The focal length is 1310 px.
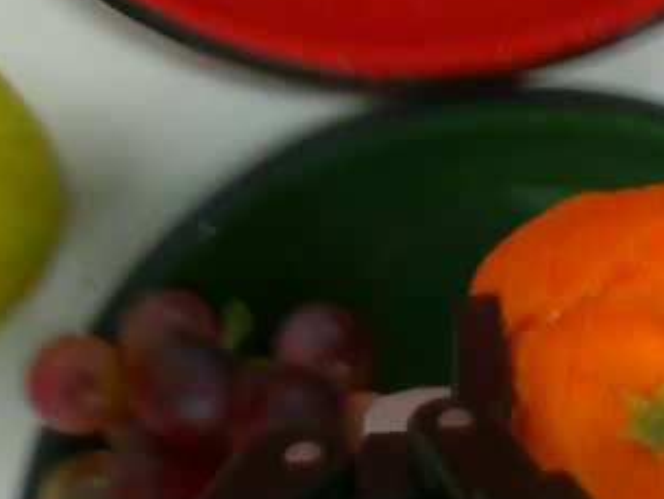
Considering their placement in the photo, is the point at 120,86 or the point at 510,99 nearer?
the point at 510,99

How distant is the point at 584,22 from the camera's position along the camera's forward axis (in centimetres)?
26.9

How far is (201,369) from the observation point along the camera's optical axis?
0.269 m

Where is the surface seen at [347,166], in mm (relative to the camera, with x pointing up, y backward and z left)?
(18, -287, -3)

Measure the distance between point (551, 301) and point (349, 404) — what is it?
103 millimetres

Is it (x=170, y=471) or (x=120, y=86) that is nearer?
(x=170, y=471)

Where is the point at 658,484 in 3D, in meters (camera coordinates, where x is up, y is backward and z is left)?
(-0.031, -0.171, -0.043)

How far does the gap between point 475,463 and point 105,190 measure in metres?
0.209

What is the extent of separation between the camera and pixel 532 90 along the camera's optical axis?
28.4cm

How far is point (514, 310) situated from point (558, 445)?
0.072ft

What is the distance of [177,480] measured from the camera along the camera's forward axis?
27.0 centimetres

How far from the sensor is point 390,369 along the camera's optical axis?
303 mm

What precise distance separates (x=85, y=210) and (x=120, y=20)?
0.153 feet

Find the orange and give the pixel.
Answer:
[660,360]

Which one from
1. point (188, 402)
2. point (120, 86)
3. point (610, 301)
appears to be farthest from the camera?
point (120, 86)

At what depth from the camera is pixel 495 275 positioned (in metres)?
0.194

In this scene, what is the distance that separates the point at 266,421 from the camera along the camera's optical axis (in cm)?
26.5

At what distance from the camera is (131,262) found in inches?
12.65
